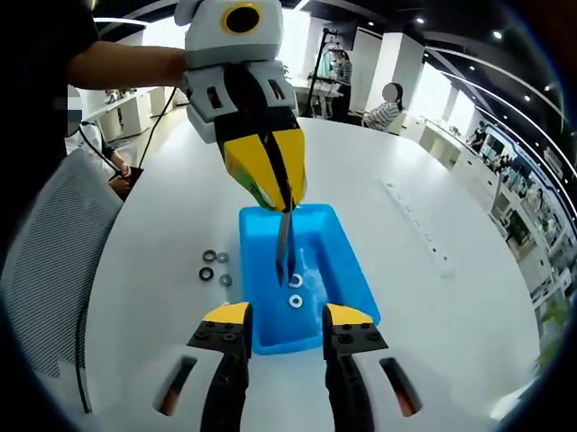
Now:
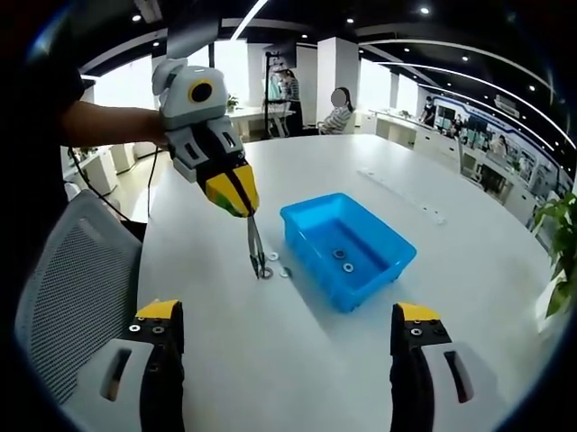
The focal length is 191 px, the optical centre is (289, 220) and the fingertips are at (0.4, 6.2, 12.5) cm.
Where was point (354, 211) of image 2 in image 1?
[335, 233]
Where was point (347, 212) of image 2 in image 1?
[328, 232]
